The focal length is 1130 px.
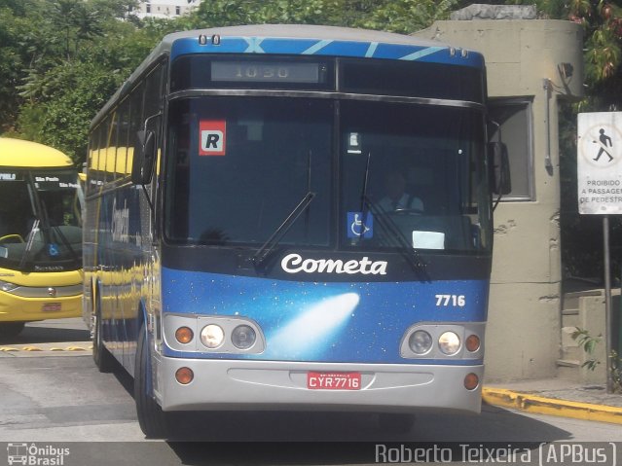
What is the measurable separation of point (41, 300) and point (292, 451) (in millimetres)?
9141

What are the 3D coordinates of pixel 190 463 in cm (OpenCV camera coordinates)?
(-89, 170, 829)

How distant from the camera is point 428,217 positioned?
8.14 m

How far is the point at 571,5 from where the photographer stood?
16174mm

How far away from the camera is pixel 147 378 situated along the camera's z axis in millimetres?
8773

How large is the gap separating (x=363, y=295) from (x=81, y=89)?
2300 cm

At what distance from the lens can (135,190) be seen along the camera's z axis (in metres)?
10.0

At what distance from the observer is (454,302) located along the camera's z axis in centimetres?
810

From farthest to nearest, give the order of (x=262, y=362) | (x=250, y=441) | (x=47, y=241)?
(x=47, y=241)
(x=250, y=441)
(x=262, y=362)

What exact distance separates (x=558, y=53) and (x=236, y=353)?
22.0 ft

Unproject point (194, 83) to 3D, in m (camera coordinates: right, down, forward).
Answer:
(-0.83, -1.07, 8.03)

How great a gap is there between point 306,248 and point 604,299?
210 inches

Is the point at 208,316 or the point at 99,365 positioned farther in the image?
the point at 99,365

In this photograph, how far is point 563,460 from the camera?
28.5 feet

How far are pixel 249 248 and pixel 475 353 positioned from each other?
1821 millimetres

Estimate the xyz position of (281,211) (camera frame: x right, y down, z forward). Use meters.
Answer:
(-0.21, -0.15, 7.92)

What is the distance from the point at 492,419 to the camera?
1081 cm

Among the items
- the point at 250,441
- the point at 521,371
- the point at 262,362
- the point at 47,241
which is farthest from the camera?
the point at 47,241

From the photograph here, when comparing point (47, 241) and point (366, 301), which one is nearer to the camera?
point (366, 301)

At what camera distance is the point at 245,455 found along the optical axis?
871cm

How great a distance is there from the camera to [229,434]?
9617mm

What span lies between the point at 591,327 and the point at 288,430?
4138 mm
